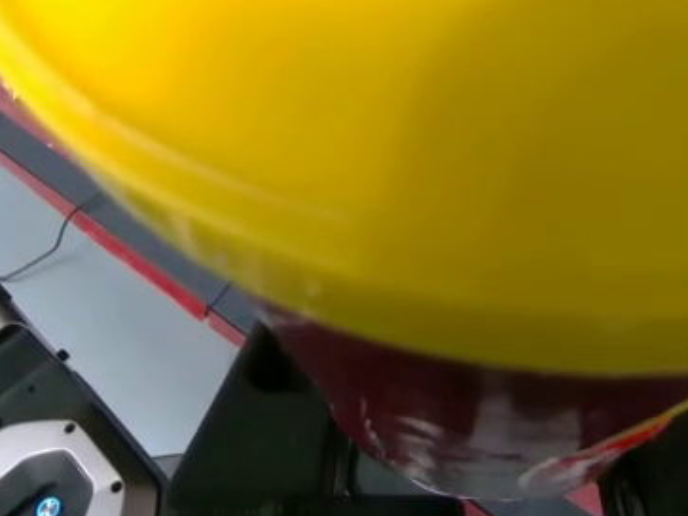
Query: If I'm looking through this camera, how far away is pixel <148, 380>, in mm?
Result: Around 1350 millimeters.
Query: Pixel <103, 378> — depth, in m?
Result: Around 1.377 meters.
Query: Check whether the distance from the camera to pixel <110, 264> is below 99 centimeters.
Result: Nope.
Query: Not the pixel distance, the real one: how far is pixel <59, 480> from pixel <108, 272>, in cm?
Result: Around 107.9 centimeters.
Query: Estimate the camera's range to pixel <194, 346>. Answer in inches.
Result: Around 53.2 inches.
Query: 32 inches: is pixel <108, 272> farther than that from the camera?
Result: Yep.
